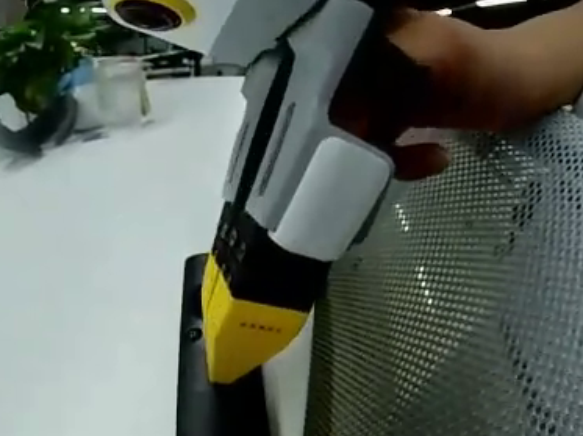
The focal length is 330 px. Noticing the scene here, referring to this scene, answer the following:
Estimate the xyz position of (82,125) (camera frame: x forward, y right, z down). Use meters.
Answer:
(0.519, -0.377, -0.196)

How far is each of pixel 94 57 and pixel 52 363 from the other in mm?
589

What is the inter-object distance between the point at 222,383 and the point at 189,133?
44.7cm

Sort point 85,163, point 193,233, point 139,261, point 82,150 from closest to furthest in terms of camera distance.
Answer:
point 139,261 → point 193,233 → point 85,163 → point 82,150

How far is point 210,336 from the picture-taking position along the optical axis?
0.103m

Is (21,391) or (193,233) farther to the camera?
(193,233)

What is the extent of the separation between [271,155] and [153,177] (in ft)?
0.933

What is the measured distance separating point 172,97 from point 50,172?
0.548 m

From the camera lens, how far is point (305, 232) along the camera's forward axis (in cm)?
8.1

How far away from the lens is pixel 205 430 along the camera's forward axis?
0.097 metres

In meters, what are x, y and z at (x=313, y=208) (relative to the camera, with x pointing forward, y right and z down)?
(0.079, 0.005, -0.002)

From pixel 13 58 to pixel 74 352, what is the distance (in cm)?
57.5

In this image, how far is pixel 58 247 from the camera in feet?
0.699

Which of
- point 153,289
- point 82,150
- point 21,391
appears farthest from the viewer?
point 82,150

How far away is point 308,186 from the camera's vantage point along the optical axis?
3.04 inches

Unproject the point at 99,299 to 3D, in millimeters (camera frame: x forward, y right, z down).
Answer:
(171, -116, 46)

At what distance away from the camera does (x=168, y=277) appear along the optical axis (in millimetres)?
196

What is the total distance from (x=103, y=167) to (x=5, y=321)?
0.847 ft

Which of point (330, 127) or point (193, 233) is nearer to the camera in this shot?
point (330, 127)

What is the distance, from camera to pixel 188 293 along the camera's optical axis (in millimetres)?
158

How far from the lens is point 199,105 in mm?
718

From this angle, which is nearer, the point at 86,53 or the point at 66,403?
the point at 66,403

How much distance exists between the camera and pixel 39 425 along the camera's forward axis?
0.094 m
